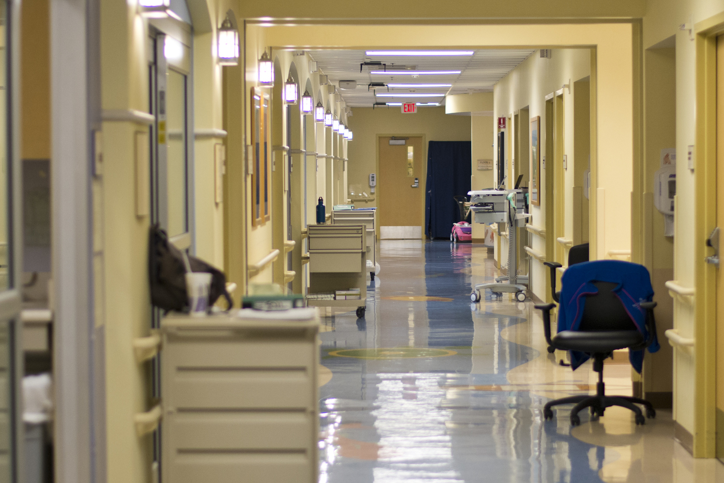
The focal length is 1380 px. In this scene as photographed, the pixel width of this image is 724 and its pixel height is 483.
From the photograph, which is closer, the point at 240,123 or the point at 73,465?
the point at 73,465

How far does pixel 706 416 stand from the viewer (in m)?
7.35

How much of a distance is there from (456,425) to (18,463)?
4.60 m

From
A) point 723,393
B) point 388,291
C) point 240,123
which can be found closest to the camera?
point 723,393

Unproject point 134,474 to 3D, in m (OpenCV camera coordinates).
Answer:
(-0.86, 0.88, 5.22)

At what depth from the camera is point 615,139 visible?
1070cm

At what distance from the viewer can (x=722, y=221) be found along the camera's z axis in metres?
7.00

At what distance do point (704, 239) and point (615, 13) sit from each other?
2146mm

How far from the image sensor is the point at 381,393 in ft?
31.1

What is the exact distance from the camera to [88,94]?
4932 millimetres

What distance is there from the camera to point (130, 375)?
17.0 feet

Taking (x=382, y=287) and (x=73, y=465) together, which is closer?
(x=73, y=465)

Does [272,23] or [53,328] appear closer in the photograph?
[53,328]

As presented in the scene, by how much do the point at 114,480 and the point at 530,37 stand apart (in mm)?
7647

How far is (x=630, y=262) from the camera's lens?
830 centimetres

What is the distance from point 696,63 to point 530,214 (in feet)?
31.2

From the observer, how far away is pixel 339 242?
558 inches

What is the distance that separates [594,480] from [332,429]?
6.12 feet

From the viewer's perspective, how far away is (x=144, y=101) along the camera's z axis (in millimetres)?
5501

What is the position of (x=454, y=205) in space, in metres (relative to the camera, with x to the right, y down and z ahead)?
(2.15, -0.83, 31.99)

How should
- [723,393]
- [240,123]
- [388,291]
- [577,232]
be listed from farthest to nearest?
[388,291], [577,232], [240,123], [723,393]

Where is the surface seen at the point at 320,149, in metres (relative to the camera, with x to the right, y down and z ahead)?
(-0.62, -1.37, 20.83)

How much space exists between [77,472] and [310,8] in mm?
4602
